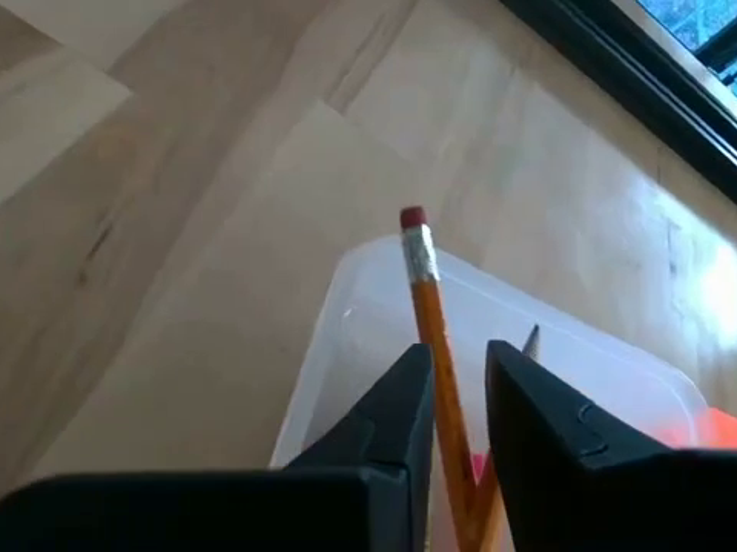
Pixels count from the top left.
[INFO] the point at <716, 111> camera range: 34.8 centimeters
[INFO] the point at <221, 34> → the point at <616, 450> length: 18.7 centimeters
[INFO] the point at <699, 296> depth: 26.1 centimeters
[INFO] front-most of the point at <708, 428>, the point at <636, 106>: The point at <708, 428>
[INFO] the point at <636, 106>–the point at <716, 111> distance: 8.5 centimeters
